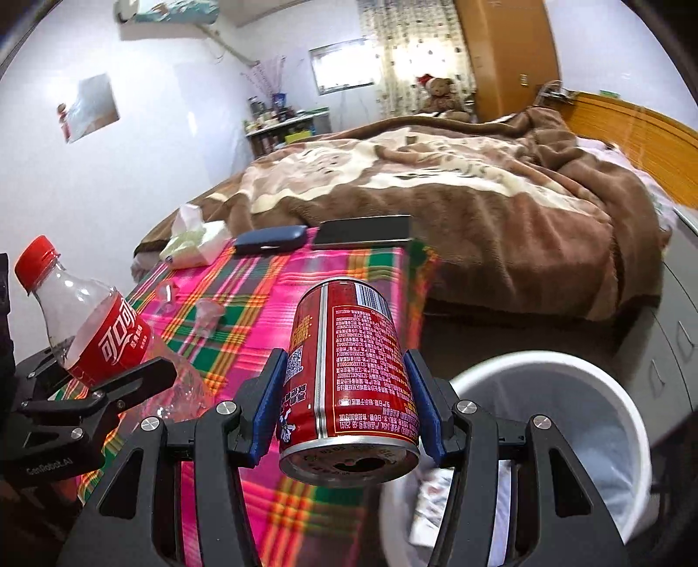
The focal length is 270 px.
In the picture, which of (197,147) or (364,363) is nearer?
(364,363)

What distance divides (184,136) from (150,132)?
0.315 m

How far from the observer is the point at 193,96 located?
1431 millimetres

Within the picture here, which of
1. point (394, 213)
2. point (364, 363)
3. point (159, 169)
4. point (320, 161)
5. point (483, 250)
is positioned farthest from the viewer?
point (159, 169)

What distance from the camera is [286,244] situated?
424 millimetres

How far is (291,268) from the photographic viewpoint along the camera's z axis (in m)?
0.391

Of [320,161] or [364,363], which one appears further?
[320,161]

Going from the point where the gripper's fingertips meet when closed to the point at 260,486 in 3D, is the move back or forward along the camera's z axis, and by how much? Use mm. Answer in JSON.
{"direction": "forward", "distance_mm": 34}

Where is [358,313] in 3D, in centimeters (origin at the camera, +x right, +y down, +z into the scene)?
(0.7, 1.0, 11.3)

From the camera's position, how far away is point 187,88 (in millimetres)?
1354

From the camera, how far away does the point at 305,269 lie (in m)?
0.381

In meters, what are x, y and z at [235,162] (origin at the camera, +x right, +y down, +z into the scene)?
(-0.932, -1.127, 2.048)

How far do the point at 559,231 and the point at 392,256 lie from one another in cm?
43.3

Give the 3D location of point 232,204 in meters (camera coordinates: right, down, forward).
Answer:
(-0.324, -0.255, 0.727)

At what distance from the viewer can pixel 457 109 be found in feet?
5.931

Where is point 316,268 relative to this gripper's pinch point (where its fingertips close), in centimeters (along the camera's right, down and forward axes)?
(-3.7, -6.8, 24.8)

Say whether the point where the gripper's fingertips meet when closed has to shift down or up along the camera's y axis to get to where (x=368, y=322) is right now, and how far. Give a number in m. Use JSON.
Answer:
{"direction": "up", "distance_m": 0.023}

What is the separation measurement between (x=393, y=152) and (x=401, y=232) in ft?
2.331

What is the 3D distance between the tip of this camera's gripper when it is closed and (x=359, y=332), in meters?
0.033

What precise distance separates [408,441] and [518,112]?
1.682 metres

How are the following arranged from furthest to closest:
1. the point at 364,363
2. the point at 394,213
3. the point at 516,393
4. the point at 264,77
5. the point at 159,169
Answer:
the point at 264,77
the point at 159,169
the point at 394,213
the point at 516,393
the point at 364,363

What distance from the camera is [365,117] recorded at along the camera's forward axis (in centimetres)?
219.3

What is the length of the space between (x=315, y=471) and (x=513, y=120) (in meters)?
1.670

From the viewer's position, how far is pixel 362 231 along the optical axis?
0.411 meters

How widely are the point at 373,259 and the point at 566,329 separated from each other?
0.566 metres

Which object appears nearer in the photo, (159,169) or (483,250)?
(483,250)

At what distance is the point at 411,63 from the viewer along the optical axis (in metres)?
1.701
